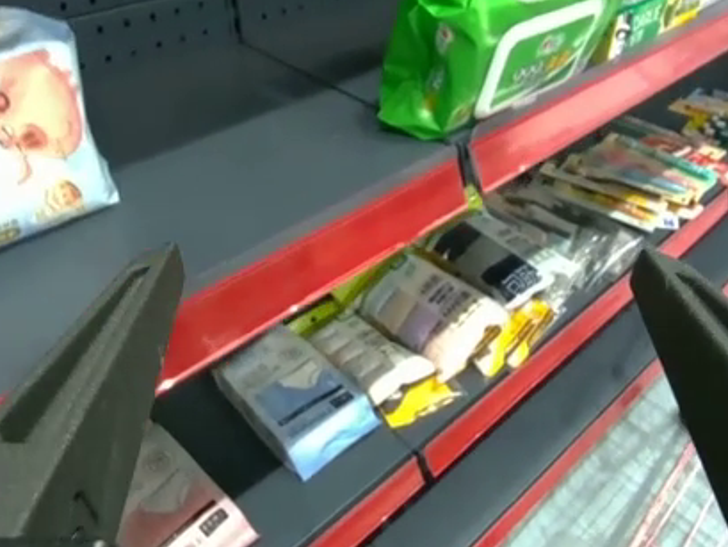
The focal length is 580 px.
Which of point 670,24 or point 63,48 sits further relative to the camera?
point 670,24

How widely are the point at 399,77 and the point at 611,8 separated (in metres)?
0.18

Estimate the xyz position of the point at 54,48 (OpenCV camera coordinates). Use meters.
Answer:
(-0.167, -0.120, 0.317)

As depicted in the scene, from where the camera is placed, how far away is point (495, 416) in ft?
2.58

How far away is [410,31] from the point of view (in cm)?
39.6

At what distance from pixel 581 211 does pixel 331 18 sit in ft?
1.83

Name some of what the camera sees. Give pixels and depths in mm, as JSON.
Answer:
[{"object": "shelf", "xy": [244, 159], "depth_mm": 428}]

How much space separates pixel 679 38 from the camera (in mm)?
604

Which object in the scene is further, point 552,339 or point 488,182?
point 552,339

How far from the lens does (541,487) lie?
108.1 cm

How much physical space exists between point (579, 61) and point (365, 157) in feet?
0.67

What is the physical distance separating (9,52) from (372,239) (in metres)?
0.23

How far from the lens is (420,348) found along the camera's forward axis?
2.571 feet

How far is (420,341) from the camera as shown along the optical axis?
0.79 meters

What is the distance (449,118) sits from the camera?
42.4 cm

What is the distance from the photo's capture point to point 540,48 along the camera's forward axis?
0.42 metres

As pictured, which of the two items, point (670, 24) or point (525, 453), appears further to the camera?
point (525, 453)

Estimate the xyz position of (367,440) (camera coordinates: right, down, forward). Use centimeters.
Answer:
(0.3, 20.9, 72.0)
